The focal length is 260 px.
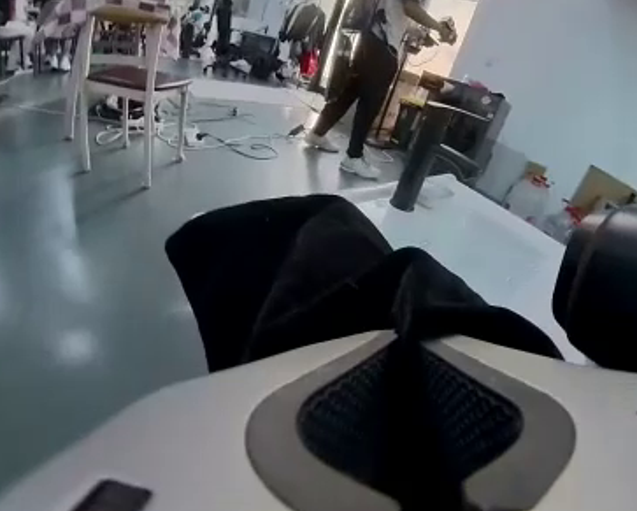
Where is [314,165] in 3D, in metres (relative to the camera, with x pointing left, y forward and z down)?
(0.041, 1.718, -0.583)

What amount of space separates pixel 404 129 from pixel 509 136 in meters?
1.123

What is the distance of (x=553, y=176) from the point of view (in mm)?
1699

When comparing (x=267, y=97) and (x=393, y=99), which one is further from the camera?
(x=267, y=97)

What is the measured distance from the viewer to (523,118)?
173.1 cm

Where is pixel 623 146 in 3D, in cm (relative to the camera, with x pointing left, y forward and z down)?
(-249.7, 110.7, -81.3)

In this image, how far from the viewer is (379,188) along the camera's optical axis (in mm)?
426

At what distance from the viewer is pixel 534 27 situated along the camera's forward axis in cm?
128.7

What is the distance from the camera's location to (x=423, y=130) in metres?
0.332

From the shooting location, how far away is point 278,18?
3993mm

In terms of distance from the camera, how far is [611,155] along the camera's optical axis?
1.219 meters

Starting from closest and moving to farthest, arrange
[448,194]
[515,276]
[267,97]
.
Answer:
[515,276] → [448,194] → [267,97]

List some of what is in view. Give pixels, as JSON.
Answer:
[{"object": "black cloth", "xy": [311, 274]}]

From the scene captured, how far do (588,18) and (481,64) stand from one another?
116.9 centimetres

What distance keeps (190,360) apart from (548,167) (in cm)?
280.3

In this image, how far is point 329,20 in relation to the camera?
3.384 m

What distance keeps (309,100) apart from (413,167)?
3.556 metres

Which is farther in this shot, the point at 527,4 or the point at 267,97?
the point at 267,97
